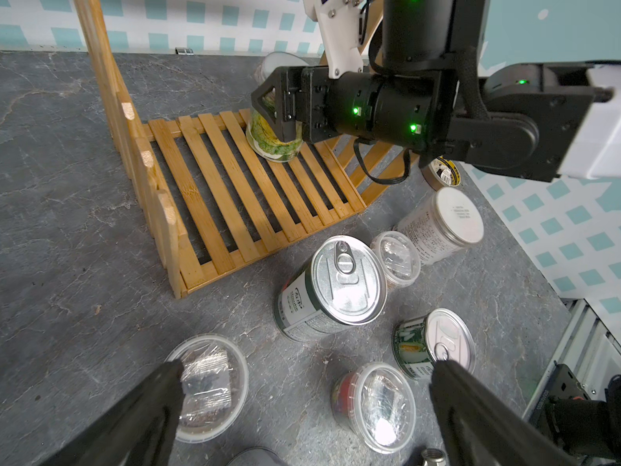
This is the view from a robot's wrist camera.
is the gripper right of the white-lidded jar located at (443, 227)
Yes or no?
Answer:
no
What is the projected distance from the fingertips to the white-lidded jar located at (443, 227) along the approach direction in metres?
Answer:
Counting only the direction the gripper points, the white-lidded jar located at (443, 227) is ahead of the jaw tips by 0.250 m.
How far forward of the tool tip is the tin can located at (432, 338), along the tool axis in metres?
Answer:
Depth-wise, along the approach, the tin can located at (432, 338) lies in front of the fingers by 0.159 m.
How far do the fingertips need to slide left or right to match up with the tin can located at (432, 338) in metres?
Answer:
Centering the tool tip on the tin can located at (432, 338) calls for a sideways translation of 0.151 m to the right.
